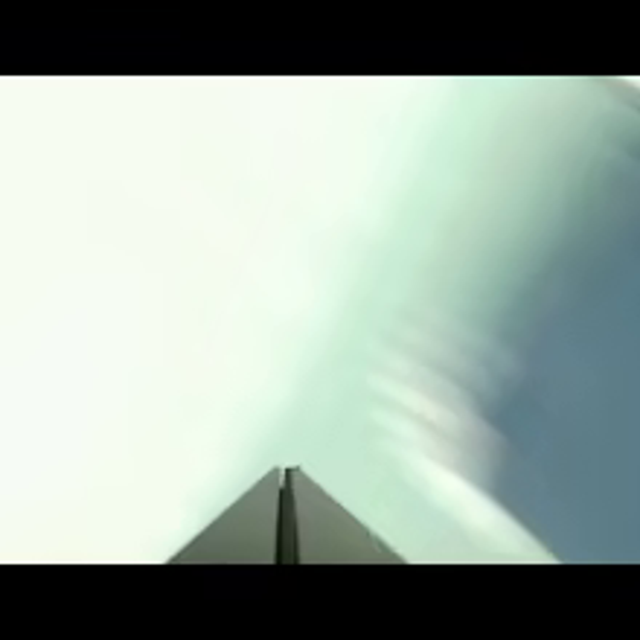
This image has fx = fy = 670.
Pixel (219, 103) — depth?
approximately 0.404 metres
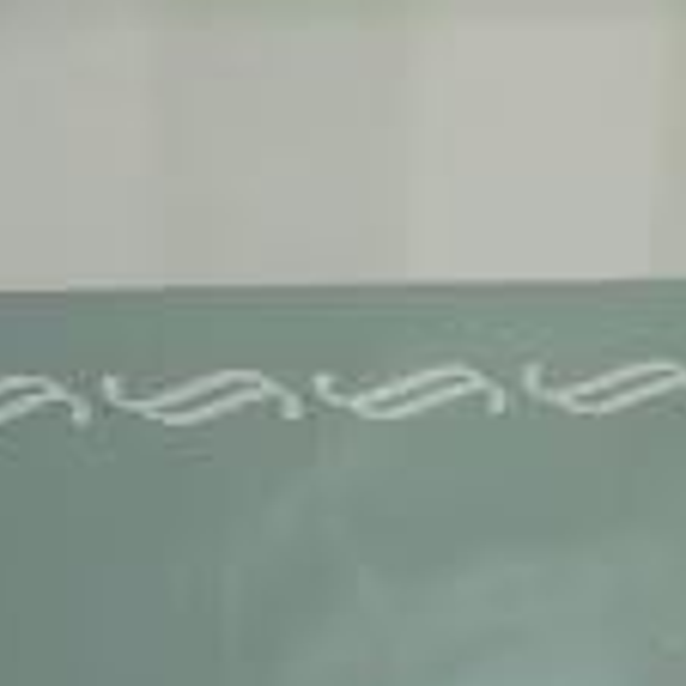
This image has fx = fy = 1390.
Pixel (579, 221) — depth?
approximately 0.242 metres
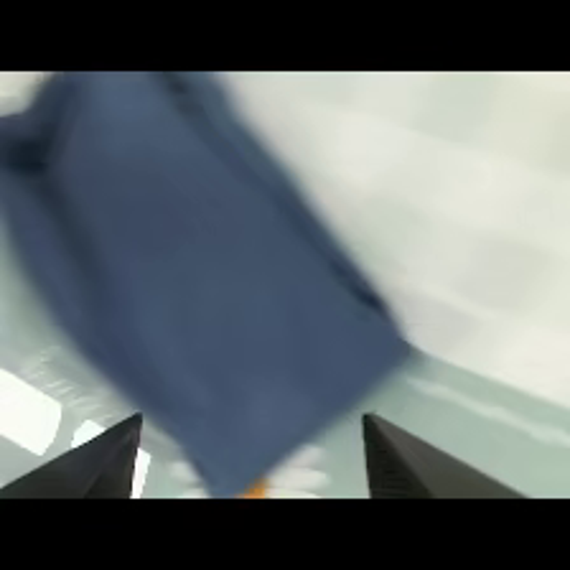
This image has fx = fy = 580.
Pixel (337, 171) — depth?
approximately 0.361 metres
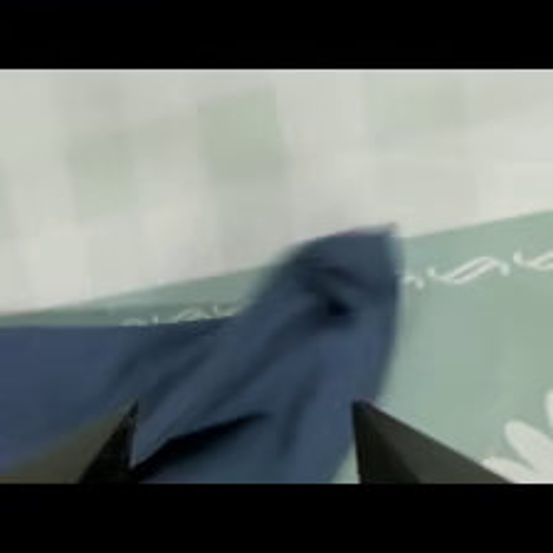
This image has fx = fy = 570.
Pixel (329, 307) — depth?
approximately 0.278 metres
